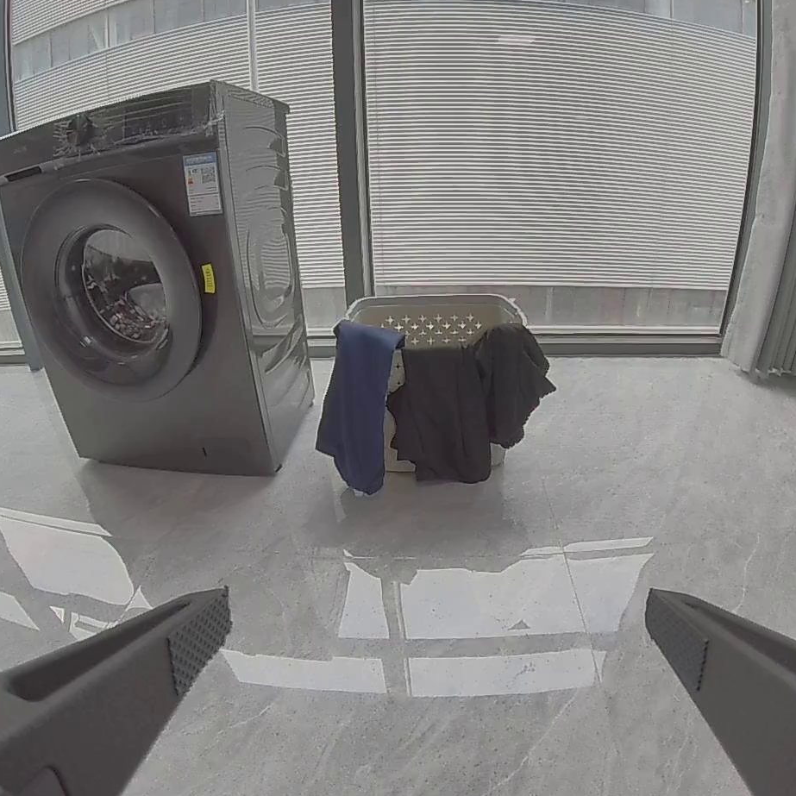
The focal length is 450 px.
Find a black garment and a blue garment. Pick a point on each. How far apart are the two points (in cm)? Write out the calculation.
Black garment: pixel (514, 367), depth ~ 86.4 cm
Blue garment: pixel (353, 409), depth ~ 85.5 cm
Difference across the image ~ 32.1 cm
Depth difference = 86.4 - 85.5 = 0.9 cm
Straight-line distance = sqrt(difference across the image**2 + depth difference**2) = sqrt(32.1**2 + 0.9**2) = 32.1 cm
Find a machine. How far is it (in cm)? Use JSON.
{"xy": [146, 211], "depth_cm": 72.1}
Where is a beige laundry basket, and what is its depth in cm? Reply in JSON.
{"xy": [434, 322], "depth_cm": 111.5}
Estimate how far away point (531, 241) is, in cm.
153.5
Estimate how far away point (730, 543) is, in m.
0.769
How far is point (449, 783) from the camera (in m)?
0.438
